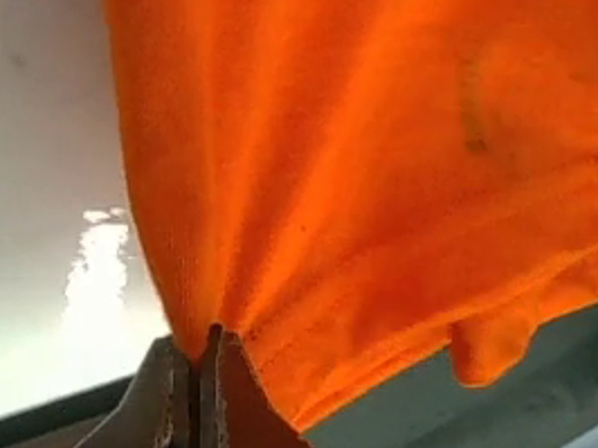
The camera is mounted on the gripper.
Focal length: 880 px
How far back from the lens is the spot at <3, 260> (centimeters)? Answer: 15.8 centimeters
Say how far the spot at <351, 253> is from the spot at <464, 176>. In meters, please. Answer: 0.035 meters
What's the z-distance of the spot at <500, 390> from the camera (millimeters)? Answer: 359 millimeters
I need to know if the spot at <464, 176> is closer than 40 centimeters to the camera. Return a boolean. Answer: true
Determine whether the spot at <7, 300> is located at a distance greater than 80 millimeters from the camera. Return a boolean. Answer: true
